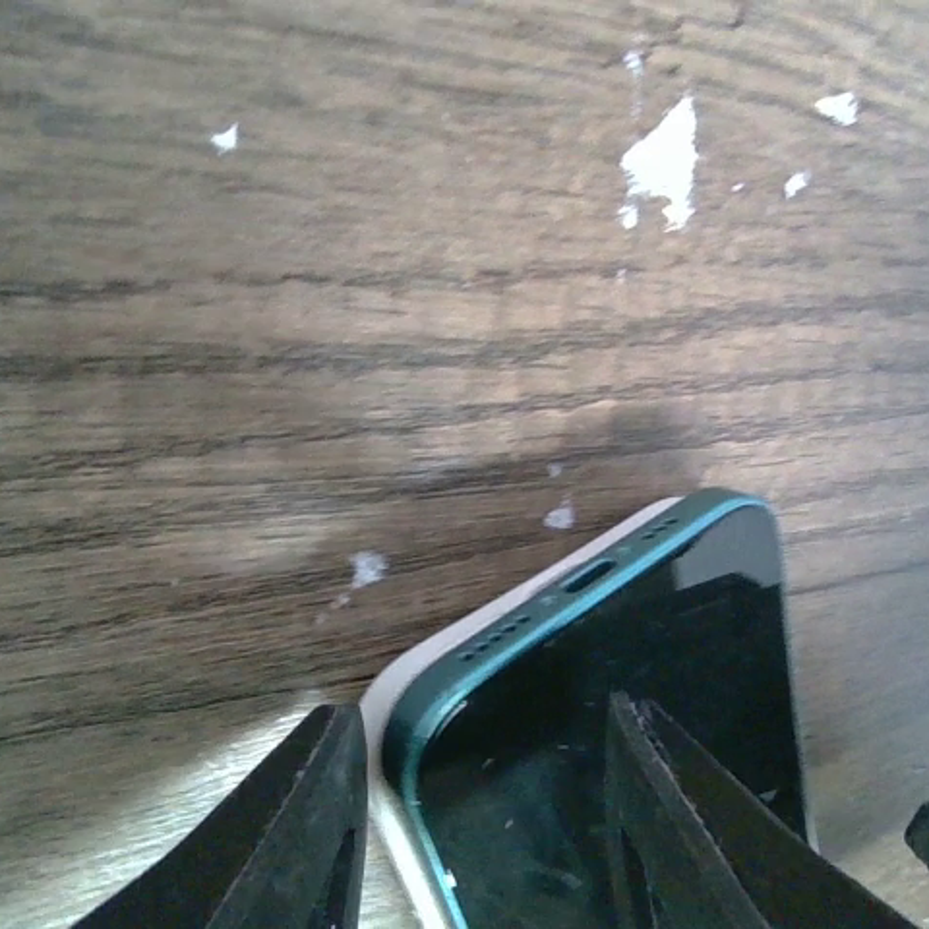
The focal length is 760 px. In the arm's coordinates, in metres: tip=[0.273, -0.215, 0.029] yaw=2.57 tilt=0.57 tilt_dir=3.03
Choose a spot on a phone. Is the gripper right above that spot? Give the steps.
Phone: at (484, 720)
Spot straight below the gripper: (468, 730)
Error right in the image ~ 0.002 m
Error up in the image ~ 0.000 m
Image right, in the arm's axes = (cos(yaw), sin(yaw)) = (cos(2.57), sin(2.57)) = (-0.841, 0.541)
Image up, in the arm's axes = (-sin(yaw), cos(yaw)) = (-0.541, -0.841)
Move = error right * image right + error up * image up = 0.002 * (-0.841, 0.541) + 0.000 * (-0.541, -0.841) = (-0.002, 0.001) m
Goal = tip + move = (0.273, -0.215) + (-0.002, 0.001) = (0.271, -0.214) m
Length of the move = sqrt((-0.002)**2 + 0.001**2) = 0.002 m
Lined up (within 0.02 m)? 0.002 < 0.02, so yes
